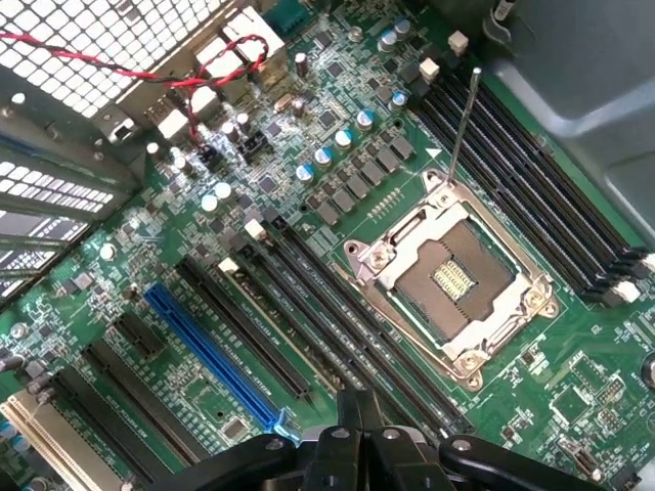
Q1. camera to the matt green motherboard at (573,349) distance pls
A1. 21 centimetres.

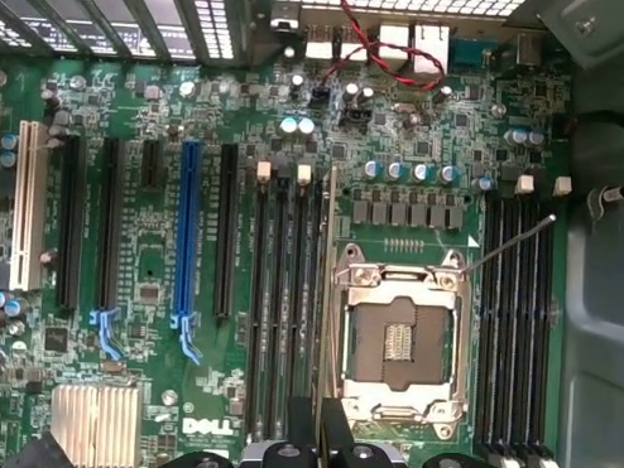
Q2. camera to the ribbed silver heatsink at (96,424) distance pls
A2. 25 centimetres.

